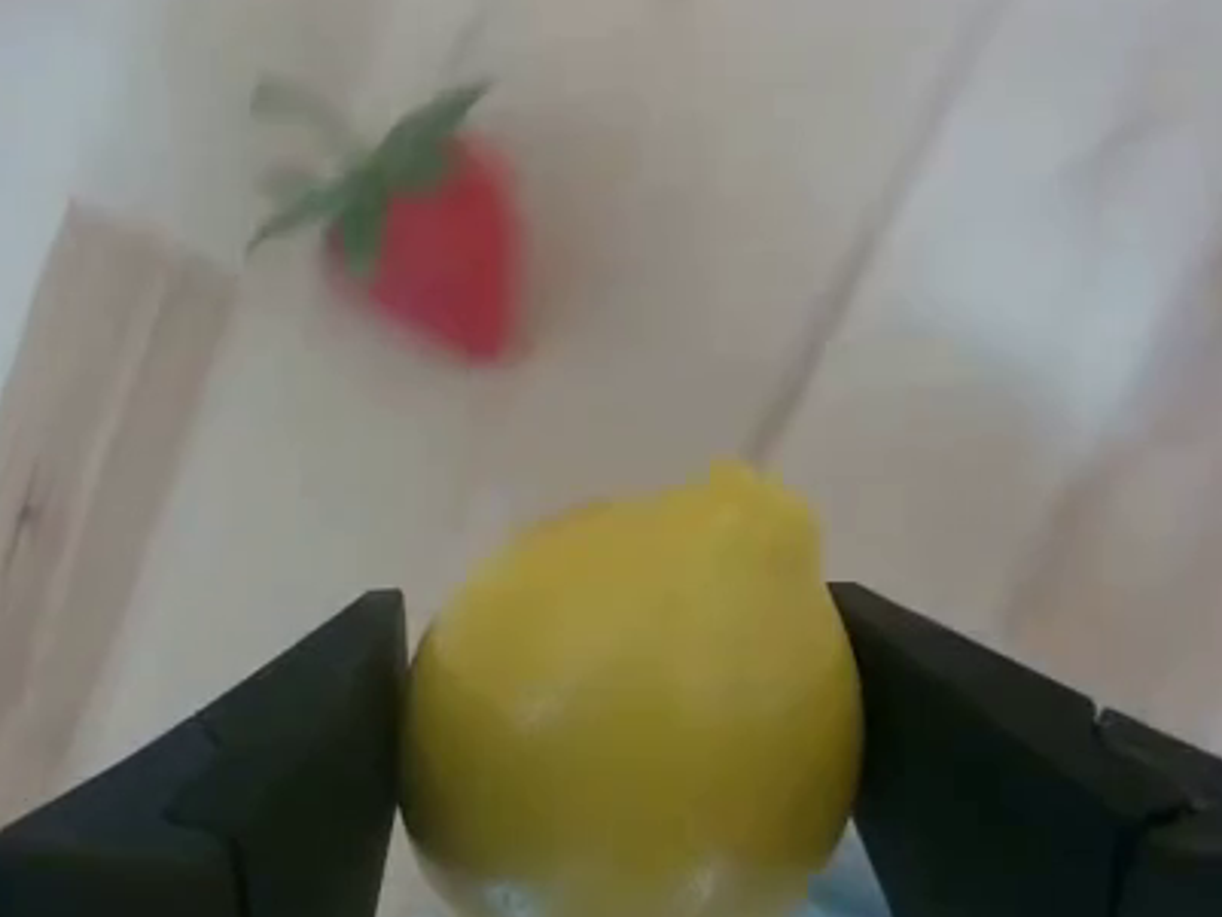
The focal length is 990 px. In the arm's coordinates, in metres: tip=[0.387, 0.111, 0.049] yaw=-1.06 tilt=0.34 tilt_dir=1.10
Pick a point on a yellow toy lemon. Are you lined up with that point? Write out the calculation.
Yellow toy lemon: at (635, 720)
Going straight down, the gripper lands at: (614, 619)
Offset right in the image ~ 0.005 m
Offset up in the image ~ -0.002 m
Image right, in the arm's axes = (cos(yaw), sin(yaw)) = (cos(-1.06), sin(-1.06)) = (0.489, -0.872)
Image up, in the arm's axes = (-sin(yaw), cos(yaw)) = (0.872, 0.489)
Move = offset right * image right + offset up * image up = 0.005 * (0.489, -0.872) + (-0.002) * (0.872, 0.489) = (0.001, -0.005) m
New position = tip + move = (0.387, 0.111) + (0.001, -0.005) = (0.388, 0.106) m
Distance to move = sqrt(0.001**2 + (-0.005)**2) = 0.005 m
Lined up (within 0.02 m)? 0.005 < 0.02, so yes
